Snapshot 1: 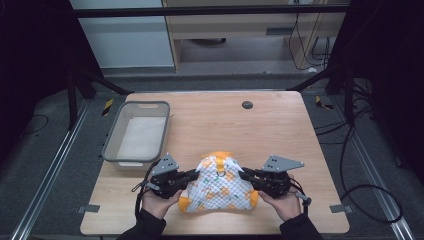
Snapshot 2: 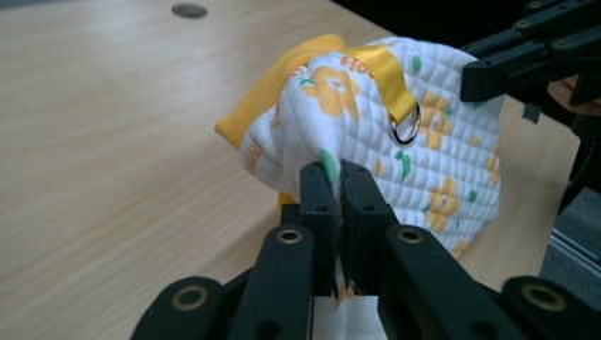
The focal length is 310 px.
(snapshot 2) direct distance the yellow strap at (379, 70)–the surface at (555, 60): 10 cm
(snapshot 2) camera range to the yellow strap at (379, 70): 15 cm
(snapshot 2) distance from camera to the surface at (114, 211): 22 cm
